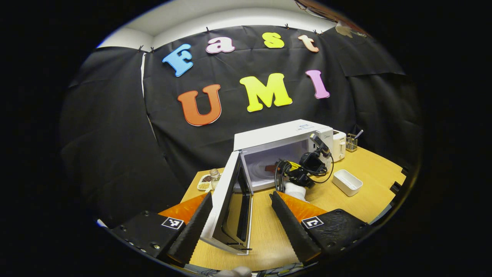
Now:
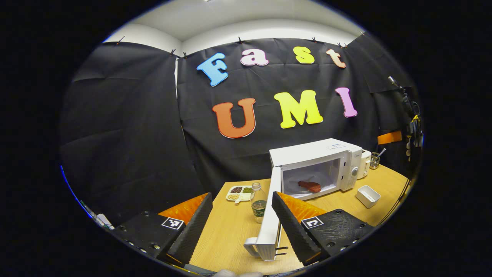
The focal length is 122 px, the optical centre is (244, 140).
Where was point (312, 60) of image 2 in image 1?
[281, 45]
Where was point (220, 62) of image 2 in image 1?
[185, 53]
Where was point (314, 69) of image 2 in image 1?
[283, 52]
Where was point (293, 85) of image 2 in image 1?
[260, 69]
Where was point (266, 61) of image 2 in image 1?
[232, 48]
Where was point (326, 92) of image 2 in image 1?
[296, 75]
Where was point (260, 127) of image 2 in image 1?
[226, 113]
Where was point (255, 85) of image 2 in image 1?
[219, 71]
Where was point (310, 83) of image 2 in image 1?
[279, 66]
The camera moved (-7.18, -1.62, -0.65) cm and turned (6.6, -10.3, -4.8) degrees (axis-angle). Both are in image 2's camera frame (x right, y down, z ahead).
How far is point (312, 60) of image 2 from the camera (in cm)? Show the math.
In image 1: (281, 45)
Lens distortion: too large to triangulate
Estimated depth ≈ 71.9 cm
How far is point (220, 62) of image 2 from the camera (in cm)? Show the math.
In image 1: (185, 53)
Lens distortion: too large to triangulate
Estimated depth ≈ 78.5 cm
